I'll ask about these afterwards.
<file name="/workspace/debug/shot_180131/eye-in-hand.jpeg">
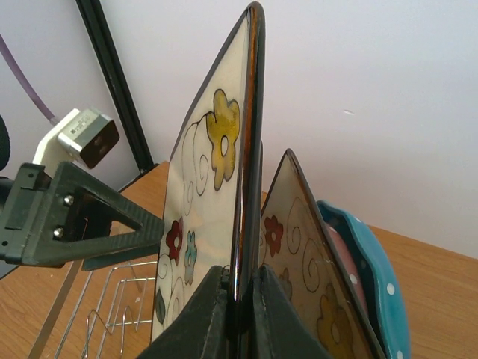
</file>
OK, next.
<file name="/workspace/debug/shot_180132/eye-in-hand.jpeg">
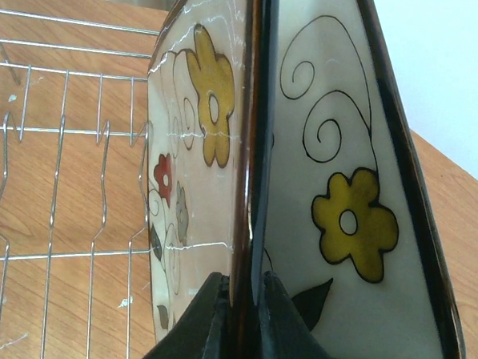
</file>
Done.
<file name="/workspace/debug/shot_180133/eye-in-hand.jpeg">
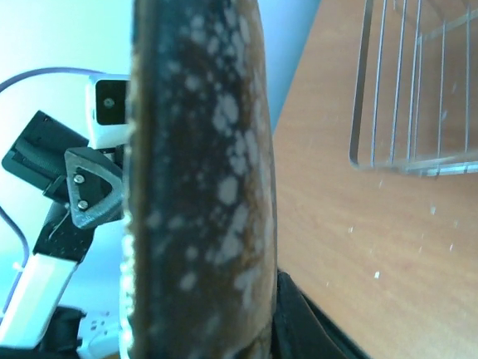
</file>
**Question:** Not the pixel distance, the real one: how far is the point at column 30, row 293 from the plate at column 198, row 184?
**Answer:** 47.3 cm

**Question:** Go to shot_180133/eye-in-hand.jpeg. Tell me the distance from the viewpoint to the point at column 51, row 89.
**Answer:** 67.4 cm

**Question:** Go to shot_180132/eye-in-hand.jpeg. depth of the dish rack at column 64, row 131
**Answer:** 30.2 cm

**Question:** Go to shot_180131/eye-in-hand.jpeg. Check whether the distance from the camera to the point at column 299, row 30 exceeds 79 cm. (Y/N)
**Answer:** N

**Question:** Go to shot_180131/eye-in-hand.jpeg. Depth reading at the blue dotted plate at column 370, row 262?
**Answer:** 19.4 cm

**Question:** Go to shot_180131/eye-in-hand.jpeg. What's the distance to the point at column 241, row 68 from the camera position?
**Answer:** 11.1 cm

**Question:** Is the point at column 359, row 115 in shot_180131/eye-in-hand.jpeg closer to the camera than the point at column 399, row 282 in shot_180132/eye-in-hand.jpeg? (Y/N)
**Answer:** N

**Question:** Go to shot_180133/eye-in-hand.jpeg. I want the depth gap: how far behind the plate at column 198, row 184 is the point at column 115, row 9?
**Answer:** 62.9 cm

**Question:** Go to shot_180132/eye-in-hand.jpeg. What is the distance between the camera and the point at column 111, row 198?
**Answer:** 29.8 cm

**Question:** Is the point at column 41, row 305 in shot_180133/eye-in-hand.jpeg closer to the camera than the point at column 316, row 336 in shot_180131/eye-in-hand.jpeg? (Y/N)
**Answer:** N

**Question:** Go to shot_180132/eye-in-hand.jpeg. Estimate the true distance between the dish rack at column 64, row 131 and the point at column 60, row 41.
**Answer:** 10.3 cm

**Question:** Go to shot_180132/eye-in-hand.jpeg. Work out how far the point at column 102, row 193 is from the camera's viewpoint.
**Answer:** 29.6 cm

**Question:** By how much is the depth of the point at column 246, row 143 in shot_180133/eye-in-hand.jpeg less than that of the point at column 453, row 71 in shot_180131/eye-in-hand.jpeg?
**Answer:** 23.4 cm

